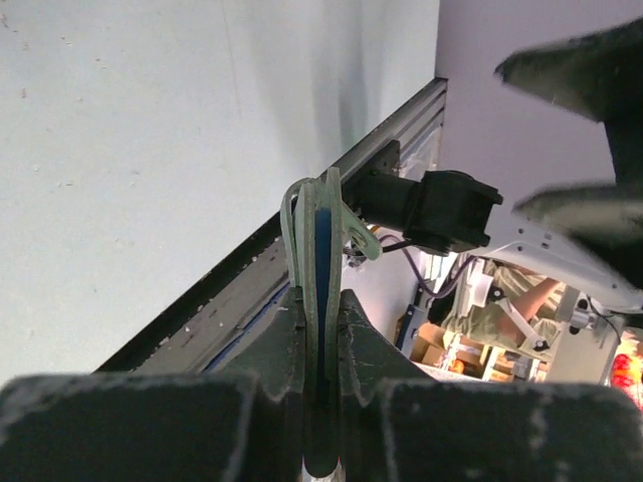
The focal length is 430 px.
(1) Can you tell how far the spot at pixel (491, 281) is from the camera?
Solution: Its depth is about 145.0 cm.
(2) farther from camera: the spot at pixel (580, 352) or the spot at pixel (510, 340)?
Solution: It's the spot at pixel (510, 340).
(3) Depth reading at the spot at pixel (175, 364)?
Solution: It's 32.4 cm away.
(4) The spot at pixel (455, 216) and the spot at pixel (224, 153): which of them is farther from the lens?
Solution: The spot at pixel (455, 216) is more distant.
(5) Between the spot at pixel (159, 333) and the spot at pixel (224, 153), what's the distance?
Solution: I get 13.7 cm.
